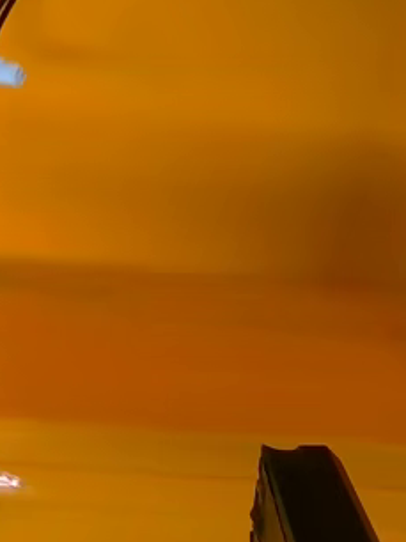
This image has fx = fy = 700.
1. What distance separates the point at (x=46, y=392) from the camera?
About 0.193 m.
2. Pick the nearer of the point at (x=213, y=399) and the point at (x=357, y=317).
The point at (x=213, y=399) is nearer the lens.
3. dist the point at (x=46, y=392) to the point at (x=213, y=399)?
roughly 0.046 m
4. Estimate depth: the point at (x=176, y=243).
It's roughly 0.235 m from the lens.
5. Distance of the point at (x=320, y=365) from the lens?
Its depth is about 0.221 m.
